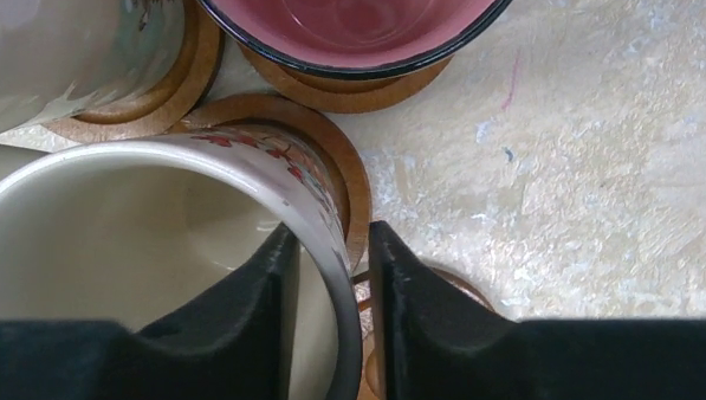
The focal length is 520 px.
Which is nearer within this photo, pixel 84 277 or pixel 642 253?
pixel 84 277

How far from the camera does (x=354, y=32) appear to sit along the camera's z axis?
225 millimetres

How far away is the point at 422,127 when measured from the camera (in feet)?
0.799

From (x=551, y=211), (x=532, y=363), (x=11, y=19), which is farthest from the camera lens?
(x=551, y=211)

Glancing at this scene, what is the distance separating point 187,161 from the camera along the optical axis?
0.322 feet

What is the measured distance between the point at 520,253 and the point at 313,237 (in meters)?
0.181

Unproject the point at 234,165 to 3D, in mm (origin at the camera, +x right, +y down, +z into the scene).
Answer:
(-23, -7, 100)

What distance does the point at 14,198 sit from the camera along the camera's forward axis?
0.106m

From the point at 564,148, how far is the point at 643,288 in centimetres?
8.4

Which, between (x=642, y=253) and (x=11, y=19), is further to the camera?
(x=642, y=253)

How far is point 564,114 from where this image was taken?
243mm

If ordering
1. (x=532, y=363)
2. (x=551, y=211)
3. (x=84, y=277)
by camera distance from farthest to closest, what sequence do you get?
(x=551, y=211), (x=84, y=277), (x=532, y=363)

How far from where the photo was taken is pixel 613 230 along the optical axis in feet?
0.839

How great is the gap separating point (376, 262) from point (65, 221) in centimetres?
8.3

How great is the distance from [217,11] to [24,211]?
0.204 feet

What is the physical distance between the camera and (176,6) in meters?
0.212

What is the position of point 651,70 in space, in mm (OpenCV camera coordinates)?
(138, -60, 238)

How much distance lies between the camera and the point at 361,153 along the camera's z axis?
0.807 feet

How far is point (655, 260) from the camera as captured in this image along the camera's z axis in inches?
10.22

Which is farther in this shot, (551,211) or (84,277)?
(551,211)

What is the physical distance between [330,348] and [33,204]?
0.074m

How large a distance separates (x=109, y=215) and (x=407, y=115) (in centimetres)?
13.9

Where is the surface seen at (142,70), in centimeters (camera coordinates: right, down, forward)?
(-7.8, -4.8, 18.5)
